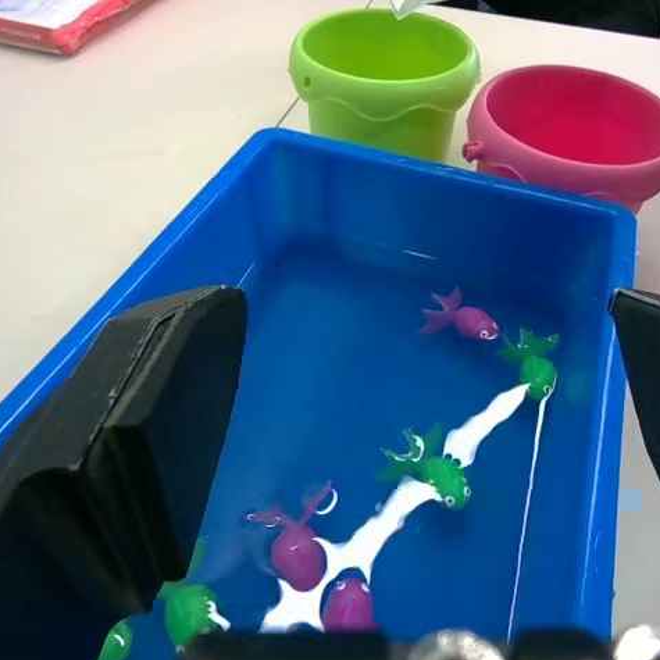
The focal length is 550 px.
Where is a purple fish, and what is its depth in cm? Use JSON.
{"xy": [349, 603], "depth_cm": 19.1}
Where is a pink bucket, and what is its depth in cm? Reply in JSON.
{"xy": [566, 128], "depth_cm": 33.5}
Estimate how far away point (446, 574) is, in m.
0.205
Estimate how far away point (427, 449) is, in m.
0.236
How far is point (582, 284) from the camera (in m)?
0.266
